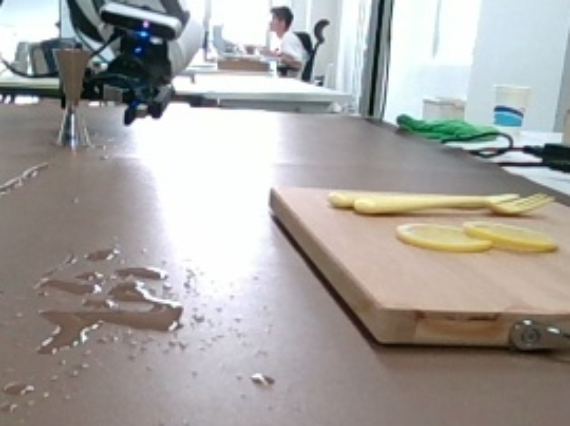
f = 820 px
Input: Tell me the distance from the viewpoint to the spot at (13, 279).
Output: around 43.0 cm
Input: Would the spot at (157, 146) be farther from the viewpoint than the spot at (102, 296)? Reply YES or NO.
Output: YES
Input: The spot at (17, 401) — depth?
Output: around 27.8 cm
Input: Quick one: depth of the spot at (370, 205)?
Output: around 57.6 cm
